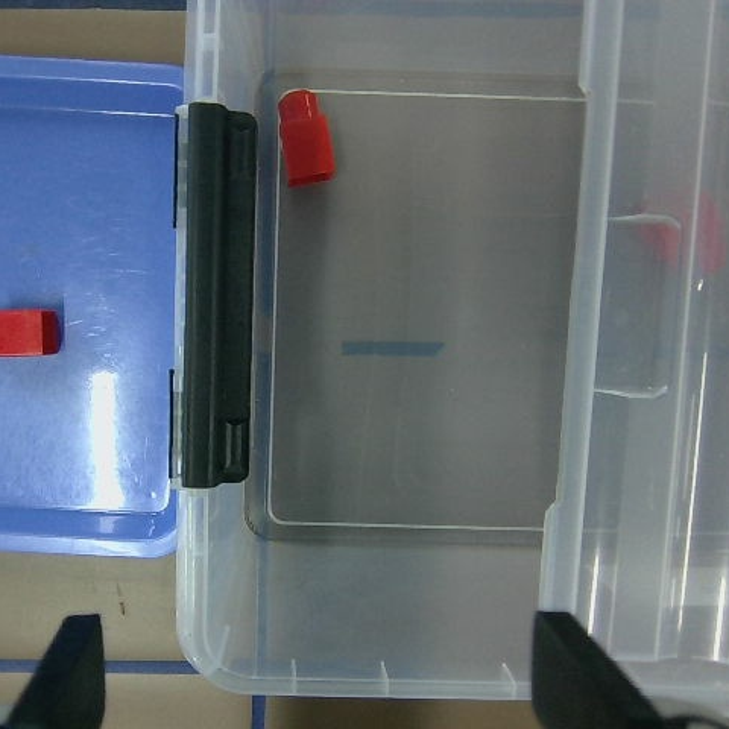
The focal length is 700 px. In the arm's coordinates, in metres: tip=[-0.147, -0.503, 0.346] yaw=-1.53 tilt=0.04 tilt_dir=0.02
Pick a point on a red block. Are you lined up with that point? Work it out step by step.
Red block: pixel (9, 333)
Spot straight below the gripper: (285, 416)
Error right in the image ≈ -0.185 m
Error up in the image ≈ 0.061 m
Image right, in the arm's axes = (cos(yaw), sin(yaw)) = (cos(-1.53), sin(-1.53)) = (0.041, -0.999)
Image up, in the arm's axes = (-sin(yaw), cos(yaw)) = (0.999, 0.041)
Move = error right × image right + error up × image up = -0.185 × (0.041, -0.999) + 0.061 × (0.999, 0.041) = (0.053, 0.187) m
Goal = tip + move = (-0.147, -0.503) + (0.053, 0.187) = (-0.094, -0.316) m
Distance to move = √(0.053² + 0.187²) = 0.194 m
Lined up (within 0.02 m)? 0.194 ≥ 0.02, so no
